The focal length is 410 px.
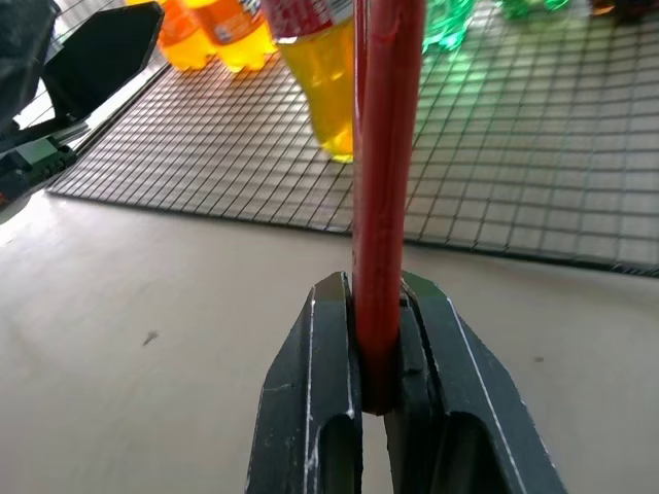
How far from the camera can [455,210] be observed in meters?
0.20

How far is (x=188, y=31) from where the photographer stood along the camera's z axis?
0.40m

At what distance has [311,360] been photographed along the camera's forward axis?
63 mm

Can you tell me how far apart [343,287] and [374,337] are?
0.59 inches

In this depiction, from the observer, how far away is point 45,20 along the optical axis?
0.12 meters

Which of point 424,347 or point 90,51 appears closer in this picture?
point 424,347

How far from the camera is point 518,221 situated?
185mm

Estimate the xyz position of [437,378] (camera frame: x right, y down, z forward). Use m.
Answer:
(0.017, 0.020, 0.061)

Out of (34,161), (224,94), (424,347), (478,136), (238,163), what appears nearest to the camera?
(424,347)

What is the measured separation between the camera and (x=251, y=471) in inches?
2.12

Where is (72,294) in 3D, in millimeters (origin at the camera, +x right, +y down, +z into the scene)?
(-170, 33, 271)

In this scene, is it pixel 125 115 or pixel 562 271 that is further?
pixel 125 115

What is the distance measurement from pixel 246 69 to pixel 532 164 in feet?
0.96

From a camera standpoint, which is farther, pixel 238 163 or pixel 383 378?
pixel 238 163

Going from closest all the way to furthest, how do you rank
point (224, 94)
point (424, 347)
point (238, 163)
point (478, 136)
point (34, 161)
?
point (424, 347)
point (34, 161)
point (478, 136)
point (238, 163)
point (224, 94)

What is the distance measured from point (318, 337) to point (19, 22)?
132 mm

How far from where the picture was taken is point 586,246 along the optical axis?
6.61 inches

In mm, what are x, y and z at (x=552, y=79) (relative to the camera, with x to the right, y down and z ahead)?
(132, -97, 235)

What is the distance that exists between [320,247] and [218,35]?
24.0cm

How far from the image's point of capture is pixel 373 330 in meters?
0.07

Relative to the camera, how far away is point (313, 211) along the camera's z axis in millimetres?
235

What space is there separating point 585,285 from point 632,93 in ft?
0.40

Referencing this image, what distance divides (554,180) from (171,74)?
419 mm
